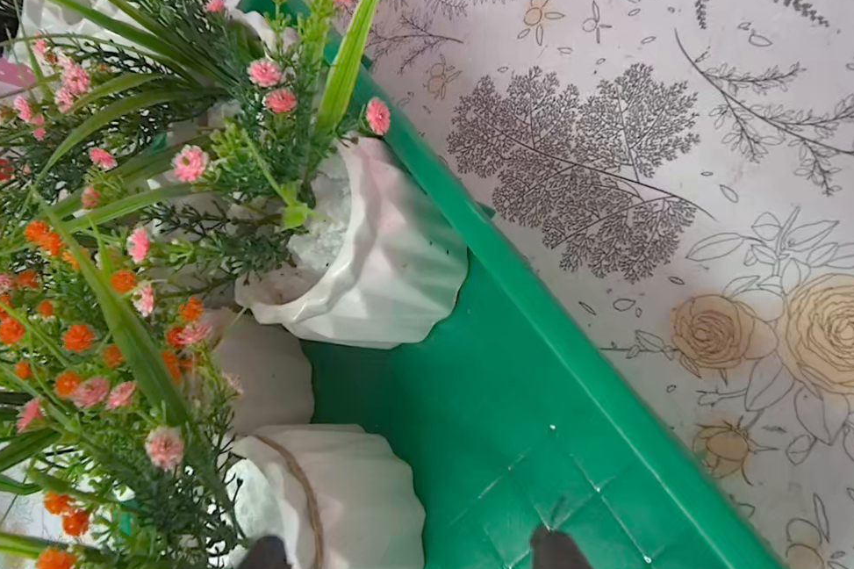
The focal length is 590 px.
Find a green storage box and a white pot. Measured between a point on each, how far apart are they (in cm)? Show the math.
Green storage box: pixel (525, 435), depth ≈ 25.7 cm
White pot: pixel (391, 282), depth ≈ 24.5 cm
Offset across the image ≈ 8.6 cm
Depth offset = 25.7 - 24.5 = 1.2 cm
Straight-line distance = √(offset across the image² + depth offset²) = √(8.6² + 1.2²) = 8.7 cm
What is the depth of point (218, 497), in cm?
20.8
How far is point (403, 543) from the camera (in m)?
0.257
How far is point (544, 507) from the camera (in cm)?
24.6
